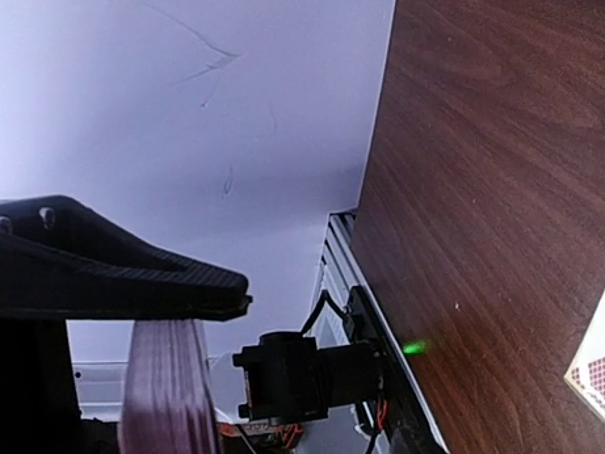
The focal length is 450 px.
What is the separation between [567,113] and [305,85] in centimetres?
30.8

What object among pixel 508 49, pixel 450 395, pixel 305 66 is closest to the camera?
pixel 508 49

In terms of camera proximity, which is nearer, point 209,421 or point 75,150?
point 209,421

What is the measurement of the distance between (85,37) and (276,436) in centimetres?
77.7

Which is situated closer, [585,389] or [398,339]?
[585,389]

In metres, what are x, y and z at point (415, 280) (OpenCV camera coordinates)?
(0.101, 0.047, 0.389)

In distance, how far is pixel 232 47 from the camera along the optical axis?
0.43 m

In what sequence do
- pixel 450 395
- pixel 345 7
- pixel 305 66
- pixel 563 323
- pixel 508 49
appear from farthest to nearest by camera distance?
pixel 305 66 > pixel 345 7 > pixel 450 395 > pixel 508 49 > pixel 563 323

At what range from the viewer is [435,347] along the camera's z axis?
35.8cm

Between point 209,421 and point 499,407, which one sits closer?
point 209,421

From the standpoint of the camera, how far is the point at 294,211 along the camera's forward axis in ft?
1.88

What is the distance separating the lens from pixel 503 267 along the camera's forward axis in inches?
10.81

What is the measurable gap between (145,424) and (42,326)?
0.311 feet

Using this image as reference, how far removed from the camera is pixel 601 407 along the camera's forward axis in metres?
0.17

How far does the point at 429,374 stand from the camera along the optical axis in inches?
14.38

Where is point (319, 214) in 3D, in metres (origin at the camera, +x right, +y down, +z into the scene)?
(0.022, -0.016, 0.585)

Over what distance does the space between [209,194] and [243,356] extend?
21.7 cm

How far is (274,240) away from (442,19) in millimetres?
368

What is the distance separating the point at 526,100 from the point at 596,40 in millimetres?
64

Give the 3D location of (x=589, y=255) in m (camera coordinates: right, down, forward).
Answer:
(0.152, 0.016, 0.202)

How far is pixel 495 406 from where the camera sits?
0.28 metres

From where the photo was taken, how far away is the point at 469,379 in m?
0.31

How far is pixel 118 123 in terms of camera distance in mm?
448
